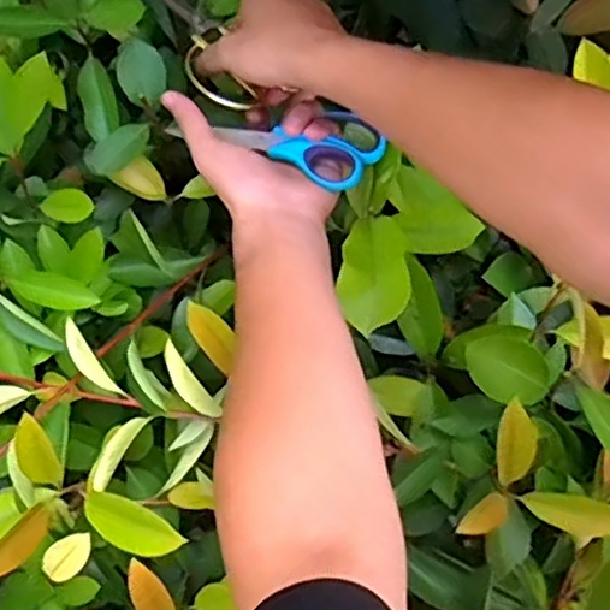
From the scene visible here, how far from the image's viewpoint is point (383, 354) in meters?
0.654

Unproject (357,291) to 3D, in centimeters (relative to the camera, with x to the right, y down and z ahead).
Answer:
(3.3, -0.9, 49.1)

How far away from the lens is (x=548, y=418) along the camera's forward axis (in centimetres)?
58.4

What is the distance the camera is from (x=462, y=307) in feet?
2.341

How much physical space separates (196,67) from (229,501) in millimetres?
355

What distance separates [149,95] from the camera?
56.0 cm

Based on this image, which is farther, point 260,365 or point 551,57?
point 551,57

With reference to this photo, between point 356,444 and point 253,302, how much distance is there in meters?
0.119

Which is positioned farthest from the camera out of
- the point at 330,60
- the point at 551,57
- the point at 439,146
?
the point at 551,57

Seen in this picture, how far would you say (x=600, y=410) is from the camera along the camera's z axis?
486mm

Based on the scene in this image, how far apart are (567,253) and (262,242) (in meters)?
0.197

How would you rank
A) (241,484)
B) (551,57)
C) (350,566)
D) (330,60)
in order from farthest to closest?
(551,57) > (330,60) > (241,484) > (350,566)

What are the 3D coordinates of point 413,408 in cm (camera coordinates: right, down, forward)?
(7.7, 7.4, 55.8)

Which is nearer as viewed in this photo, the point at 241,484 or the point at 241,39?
the point at 241,484

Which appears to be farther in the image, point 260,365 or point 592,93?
point 260,365

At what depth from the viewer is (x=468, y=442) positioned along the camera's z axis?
0.525 m

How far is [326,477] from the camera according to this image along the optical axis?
0.369m

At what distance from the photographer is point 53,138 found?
0.714 m

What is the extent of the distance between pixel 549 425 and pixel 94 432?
0.338 m

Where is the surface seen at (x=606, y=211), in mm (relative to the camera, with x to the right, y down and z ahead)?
(135, -42, 347)

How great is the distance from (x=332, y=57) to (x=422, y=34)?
0.264 m

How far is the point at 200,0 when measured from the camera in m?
0.706

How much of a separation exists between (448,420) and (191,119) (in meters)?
0.280
